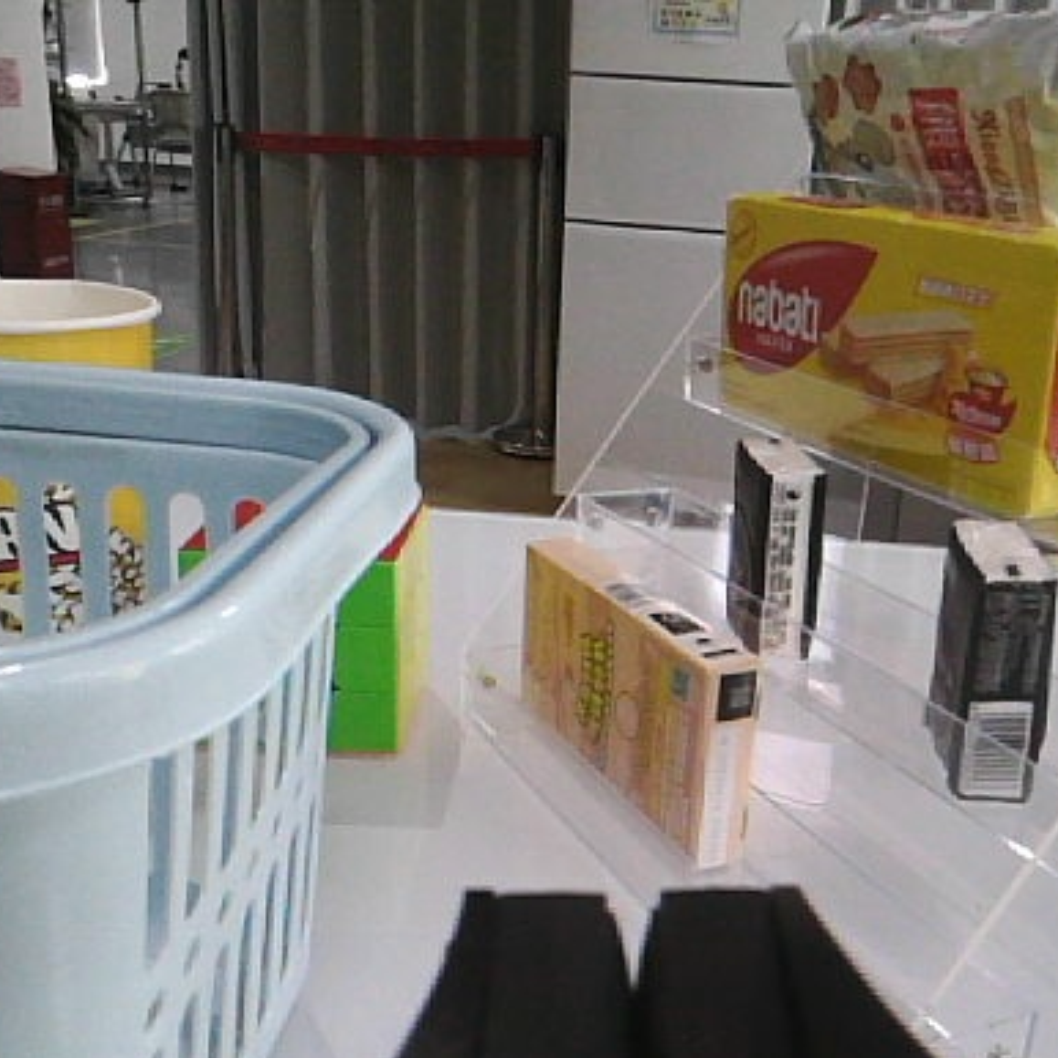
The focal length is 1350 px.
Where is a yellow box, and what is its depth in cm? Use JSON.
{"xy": [949, 349], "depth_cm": 47.4}
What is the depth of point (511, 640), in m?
0.66
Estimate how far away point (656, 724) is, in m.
0.51
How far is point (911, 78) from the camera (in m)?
0.52
